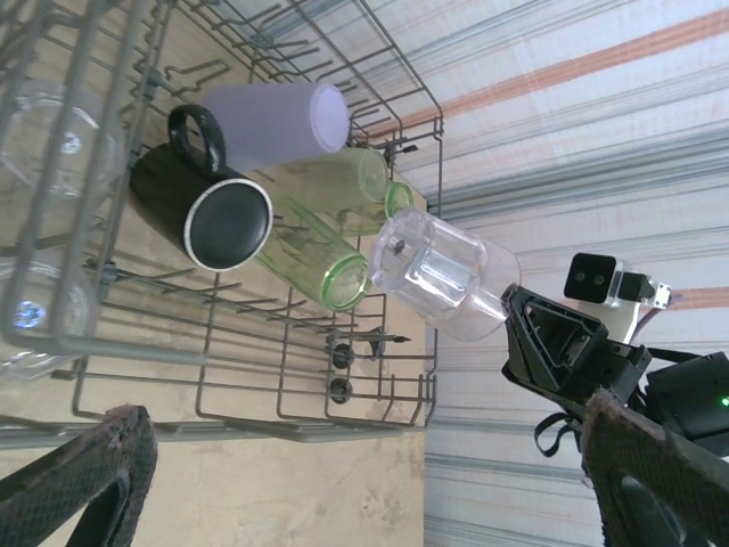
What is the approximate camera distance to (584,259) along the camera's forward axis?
37.9 centimetres

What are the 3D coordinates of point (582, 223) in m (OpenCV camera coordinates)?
(0.438, -0.092, 0.868)

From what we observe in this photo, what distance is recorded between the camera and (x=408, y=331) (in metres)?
0.85

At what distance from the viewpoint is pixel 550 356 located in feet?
1.09

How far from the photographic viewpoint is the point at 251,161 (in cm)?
43.4

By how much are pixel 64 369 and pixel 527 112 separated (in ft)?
2.37

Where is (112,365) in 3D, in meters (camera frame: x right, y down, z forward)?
(-0.214, 0.082, 0.380)

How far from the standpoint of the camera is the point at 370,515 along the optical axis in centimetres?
68.1

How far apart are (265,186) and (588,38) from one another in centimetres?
46.4

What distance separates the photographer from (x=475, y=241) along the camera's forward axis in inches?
12.51

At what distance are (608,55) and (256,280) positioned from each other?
22.15 inches

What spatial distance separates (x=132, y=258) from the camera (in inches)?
15.90

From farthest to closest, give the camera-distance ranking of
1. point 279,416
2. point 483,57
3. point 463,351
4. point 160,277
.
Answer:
point 463,351, point 483,57, point 279,416, point 160,277

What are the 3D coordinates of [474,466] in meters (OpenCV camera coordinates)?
(0.223, 0.381, 0.859)

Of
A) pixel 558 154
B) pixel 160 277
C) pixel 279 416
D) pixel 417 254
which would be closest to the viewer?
pixel 417 254

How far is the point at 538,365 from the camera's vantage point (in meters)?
0.33

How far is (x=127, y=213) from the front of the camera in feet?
1.32

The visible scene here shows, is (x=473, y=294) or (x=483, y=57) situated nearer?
(x=473, y=294)

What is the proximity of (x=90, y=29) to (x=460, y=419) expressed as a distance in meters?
0.88

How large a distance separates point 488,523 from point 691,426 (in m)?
0.62

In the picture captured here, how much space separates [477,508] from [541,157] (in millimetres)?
679

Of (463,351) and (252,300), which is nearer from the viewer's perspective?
(252,300)

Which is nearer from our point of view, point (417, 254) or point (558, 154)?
point (417, 254)
